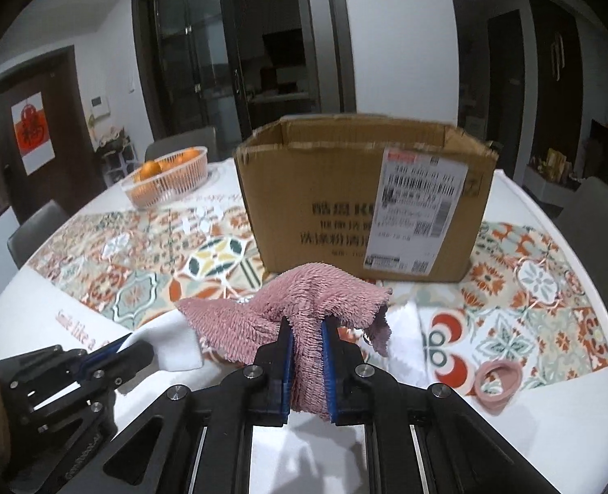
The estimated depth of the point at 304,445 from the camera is 14.1 cm.
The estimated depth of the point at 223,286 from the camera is 28.7 cm.
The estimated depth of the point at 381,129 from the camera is 28.9 cm.
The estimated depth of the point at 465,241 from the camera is 20.9 cm.
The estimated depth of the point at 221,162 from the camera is 72.5 cm.
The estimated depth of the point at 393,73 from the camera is 103.4 cm.
